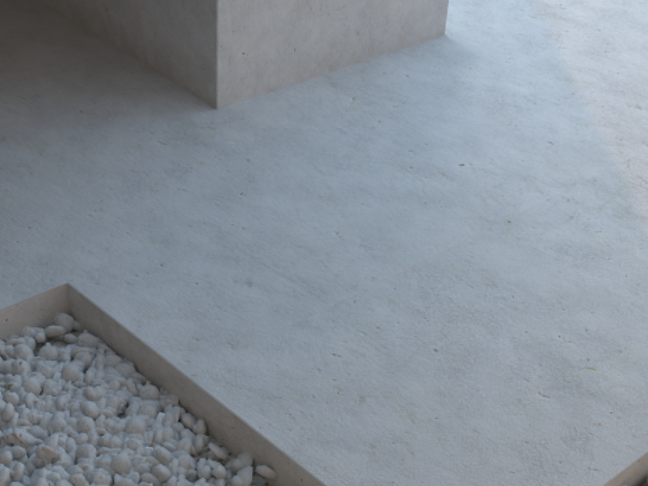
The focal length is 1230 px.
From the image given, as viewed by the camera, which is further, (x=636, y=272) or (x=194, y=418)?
(x=636, y=272)

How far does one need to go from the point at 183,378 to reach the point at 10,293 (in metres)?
0.46

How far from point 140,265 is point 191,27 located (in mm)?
878

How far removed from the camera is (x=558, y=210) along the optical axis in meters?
3.23

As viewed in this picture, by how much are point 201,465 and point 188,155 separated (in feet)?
3.56

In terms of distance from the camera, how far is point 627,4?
446 centimetres

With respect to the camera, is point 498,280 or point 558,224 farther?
point 558,224

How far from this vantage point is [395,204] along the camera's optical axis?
3202mm

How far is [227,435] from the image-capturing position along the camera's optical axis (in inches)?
99.8

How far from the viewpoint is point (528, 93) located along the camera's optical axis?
3.79 metres

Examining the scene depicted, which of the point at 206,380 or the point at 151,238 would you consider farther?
the point at 151,238

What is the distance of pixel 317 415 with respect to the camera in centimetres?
250

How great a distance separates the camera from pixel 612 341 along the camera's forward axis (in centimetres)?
277

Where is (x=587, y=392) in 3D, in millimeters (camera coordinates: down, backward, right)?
(319, -2609, 568)

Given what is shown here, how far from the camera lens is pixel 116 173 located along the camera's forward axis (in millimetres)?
3226

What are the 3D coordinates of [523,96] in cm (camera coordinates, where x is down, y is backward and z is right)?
(-44, -378, 61)

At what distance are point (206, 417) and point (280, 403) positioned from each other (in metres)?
0.17

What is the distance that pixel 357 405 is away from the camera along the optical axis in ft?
8.29

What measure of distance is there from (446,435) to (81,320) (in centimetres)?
89

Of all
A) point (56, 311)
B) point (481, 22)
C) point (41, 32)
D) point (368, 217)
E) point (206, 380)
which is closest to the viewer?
point (206, 380)

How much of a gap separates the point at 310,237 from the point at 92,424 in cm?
77

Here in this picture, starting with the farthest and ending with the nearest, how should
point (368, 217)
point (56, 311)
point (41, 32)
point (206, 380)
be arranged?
point (41, 32) → point (368, 217) → point (56, 311) → point (206, 380)

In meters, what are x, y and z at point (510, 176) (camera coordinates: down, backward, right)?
(-0.18, -3.37, 0.51)
